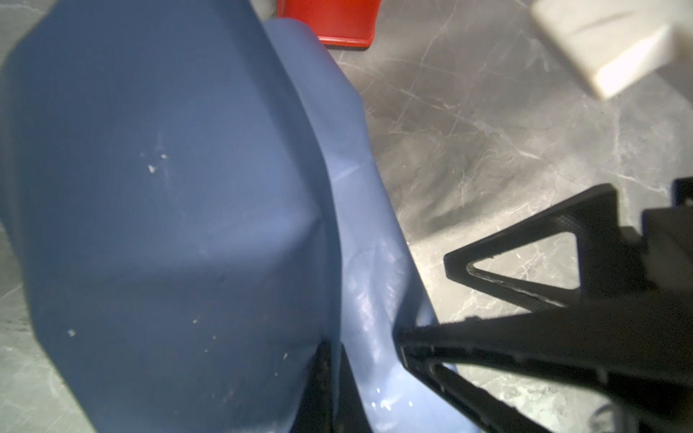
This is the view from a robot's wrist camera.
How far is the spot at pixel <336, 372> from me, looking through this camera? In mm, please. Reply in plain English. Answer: From where the picture was taken, the spot at pixel <336, 372> is about 76 mm away.
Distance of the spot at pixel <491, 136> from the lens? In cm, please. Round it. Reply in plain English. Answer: In camera coordinates, the spot at pixel <491, 136> has a depth of 19 cm.
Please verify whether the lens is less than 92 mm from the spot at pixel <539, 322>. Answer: yes
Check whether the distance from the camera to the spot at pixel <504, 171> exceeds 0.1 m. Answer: yes
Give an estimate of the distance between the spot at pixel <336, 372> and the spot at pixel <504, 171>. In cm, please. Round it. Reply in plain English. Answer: As the crow flies, the spot at pixel <336, 372> to the spot at pixel <504, 171> is 19 cm.
